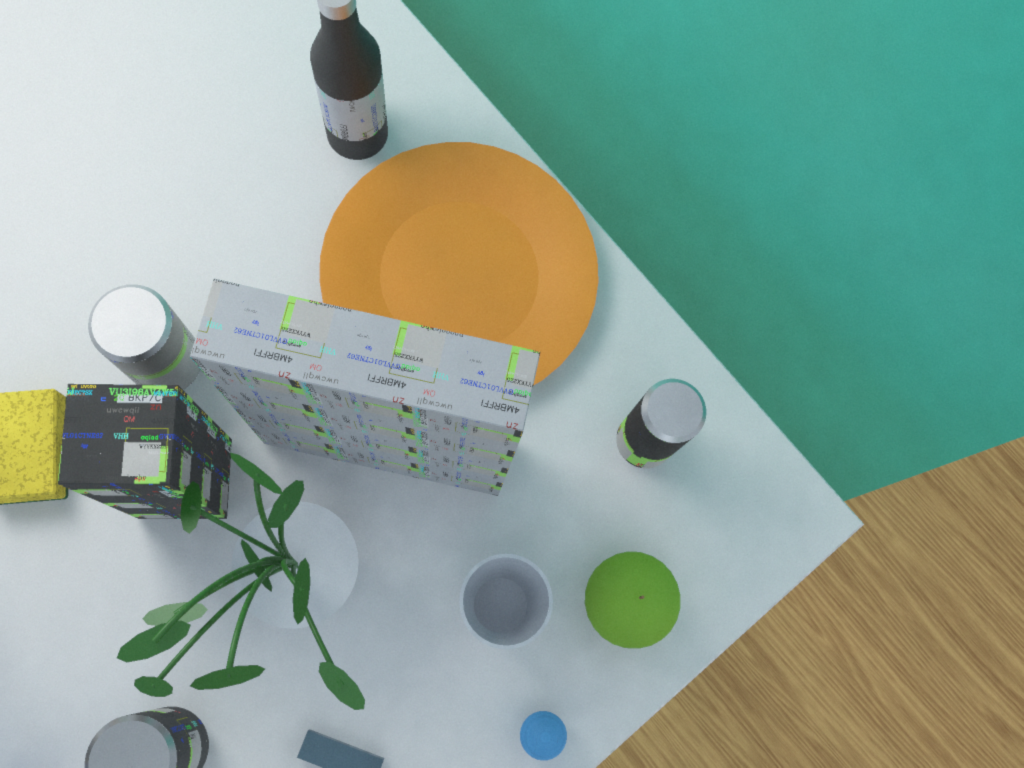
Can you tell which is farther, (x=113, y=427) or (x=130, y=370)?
(x=130, y=370)

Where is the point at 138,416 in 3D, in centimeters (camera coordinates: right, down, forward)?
(-26.4, 2.3, 75.1)

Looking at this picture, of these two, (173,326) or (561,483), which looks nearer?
(173,326)

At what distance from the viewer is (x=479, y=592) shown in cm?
93.6

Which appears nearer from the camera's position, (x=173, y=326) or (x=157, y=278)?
(x=173, y=326)

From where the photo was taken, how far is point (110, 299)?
85.6 cm

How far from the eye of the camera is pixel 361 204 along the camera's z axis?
3.292 ft

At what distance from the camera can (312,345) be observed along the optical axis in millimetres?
678

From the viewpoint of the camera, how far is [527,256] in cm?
101.5

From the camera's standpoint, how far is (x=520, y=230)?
102.1cm

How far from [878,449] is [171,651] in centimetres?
71.2

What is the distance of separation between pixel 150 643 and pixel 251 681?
0.316 metres

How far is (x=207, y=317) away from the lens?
2.223 ft

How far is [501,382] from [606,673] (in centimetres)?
36.8

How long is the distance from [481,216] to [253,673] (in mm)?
529

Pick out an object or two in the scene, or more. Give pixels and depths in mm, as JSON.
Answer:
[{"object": "bottle", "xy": [349, 81], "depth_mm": 893}, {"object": "block", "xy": [335, 753], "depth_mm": 887}]

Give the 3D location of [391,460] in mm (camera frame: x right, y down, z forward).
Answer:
(-101, 64, 895)

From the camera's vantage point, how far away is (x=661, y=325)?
1.011 m
